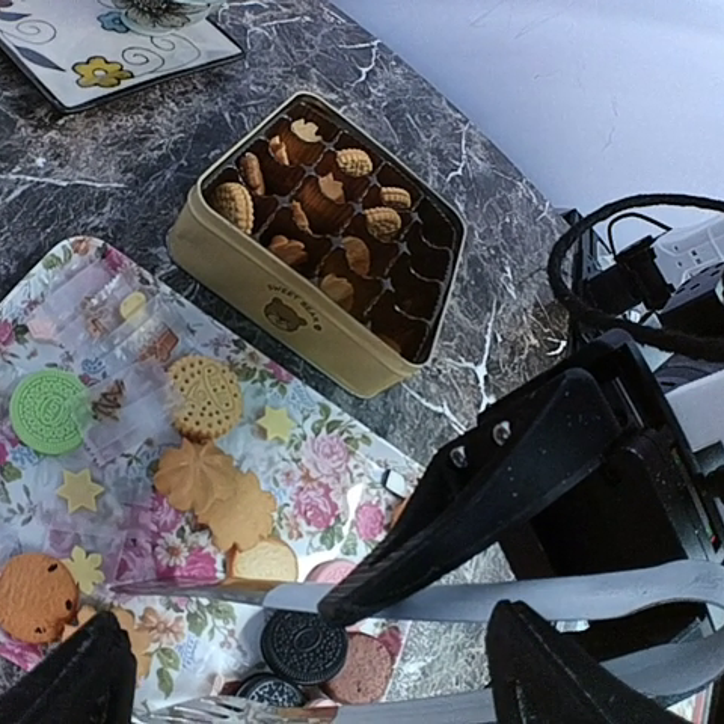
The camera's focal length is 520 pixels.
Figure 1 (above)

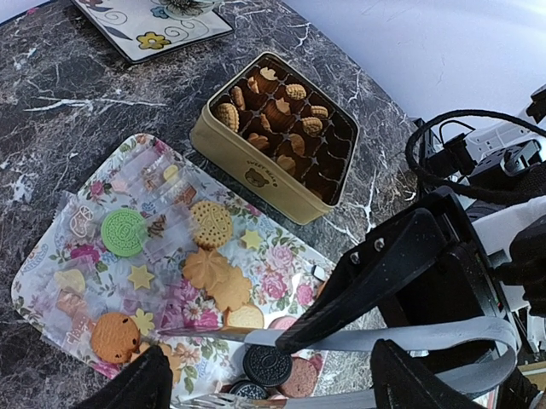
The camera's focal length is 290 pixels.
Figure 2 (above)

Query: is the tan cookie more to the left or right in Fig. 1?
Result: Left
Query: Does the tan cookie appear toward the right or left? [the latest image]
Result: Left
